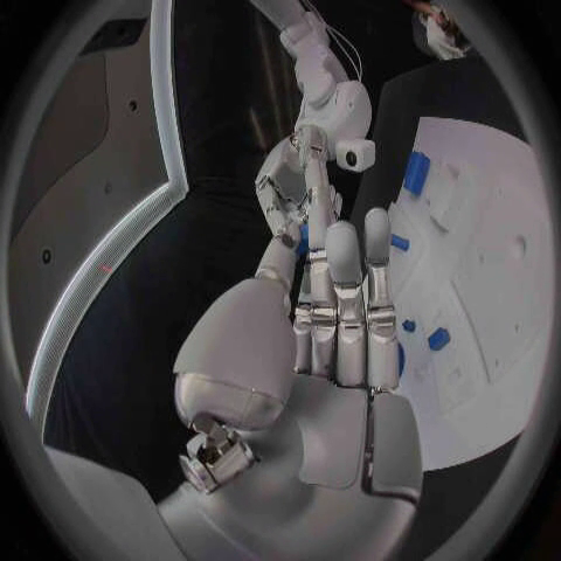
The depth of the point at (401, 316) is 9.3 inches.
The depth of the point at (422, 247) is 7.9 inches.
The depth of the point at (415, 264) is 8.5 inches.
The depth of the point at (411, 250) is 9.0 inches.
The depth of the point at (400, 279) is 10.1 inches.
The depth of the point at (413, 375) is 6.7 inches.
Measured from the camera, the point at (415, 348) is 7.1 inches away.
